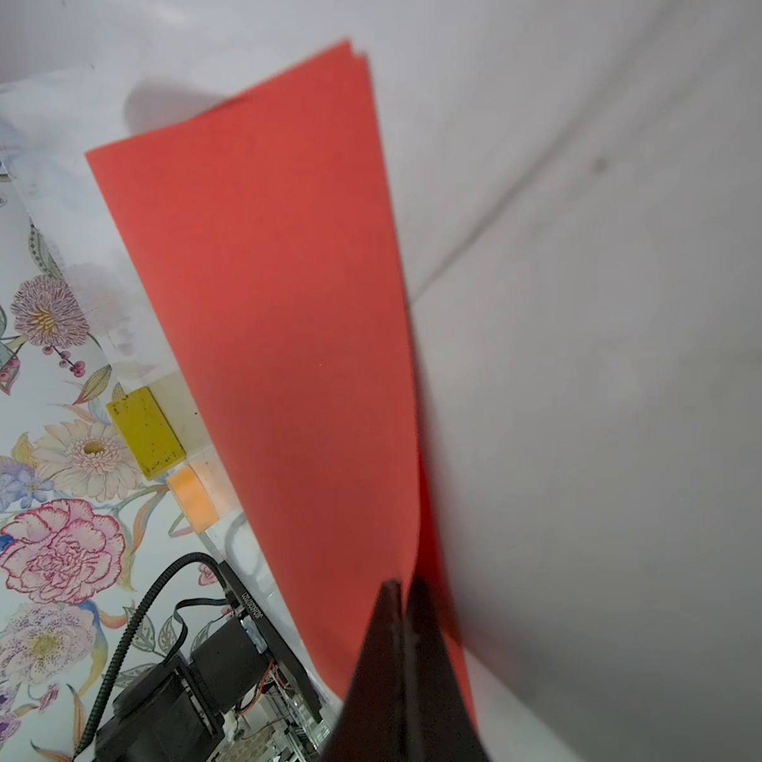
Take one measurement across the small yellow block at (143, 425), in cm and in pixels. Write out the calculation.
Real size ≈ 6.0 cm
Edge pixels: (126, 395), (167, 468)
Size in pixels = √((167 − 126)² + (468 − 395)²) = 84 px
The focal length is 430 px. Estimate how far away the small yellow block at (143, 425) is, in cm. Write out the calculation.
Distance = focal length × real size ÷ size in pixels = 430 × 6.0 ÷ 84 = 30.7 cm
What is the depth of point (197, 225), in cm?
8.8
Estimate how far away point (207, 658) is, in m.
0.41
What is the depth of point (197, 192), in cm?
8.2
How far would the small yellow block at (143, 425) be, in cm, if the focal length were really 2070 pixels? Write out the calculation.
Distance = focal length × real size ÷ size in pixels = 2070 × 6.0 ÷ 84 = 147.9 cm
